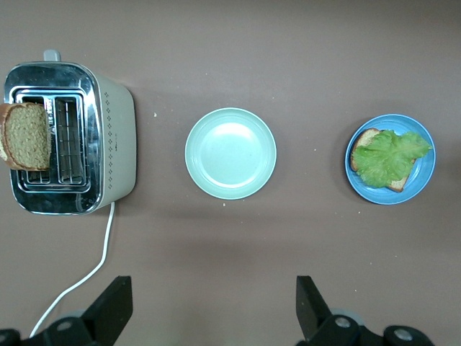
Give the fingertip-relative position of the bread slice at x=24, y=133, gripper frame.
Left 313 mm; up 104 mm; forward 274 mm.
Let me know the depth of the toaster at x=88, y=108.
Approximately 443 mm.
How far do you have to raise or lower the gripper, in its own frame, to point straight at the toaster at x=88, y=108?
Up 145 mm.
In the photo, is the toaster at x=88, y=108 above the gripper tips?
Yes.
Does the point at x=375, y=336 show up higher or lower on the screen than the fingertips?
Lower.
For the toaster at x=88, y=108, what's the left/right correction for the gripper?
Left 220 mm.
